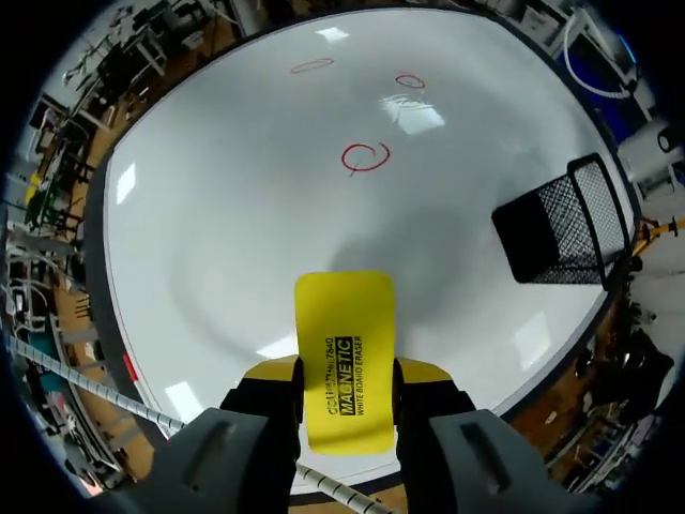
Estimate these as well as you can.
Query: what's the real distance the yellow eraser at pixel column 343, row 359 to pixel column 244, row 295
Result: roughly 0.110 metres
Query: Along the viewing direction, how far away is the whiteboard at pixel column 215, row 214?
Result: roughly 0.174 metres
Query: Pixel column 313, row 156 farther than the yellow eraser at pixel column 343, row 359 by?
Result: roughly 0.080 metres
Query: Length of the straight line joining the whiteboard at pixel column 215, row 214 and pixel column 408, row 366?
Result: roughly 0.189 metres
Query: Please tell me the depth of pixel column 262, row 322 as seen from the camera.
Result: roughly 0.165 metres
Query: Tell me the distance between pixel column 246, row 316 and pixel column 186, row 344.
Result: roughly 0.081 metres
Query: closer one? pixel column 244, row 295 / pixel column 408, row 366
Result: pixel column 408, row 366
Query: Is pixel column 186, row 344 at less than 0.09 metres from the camera? Reply YES or NO.
Result: NO
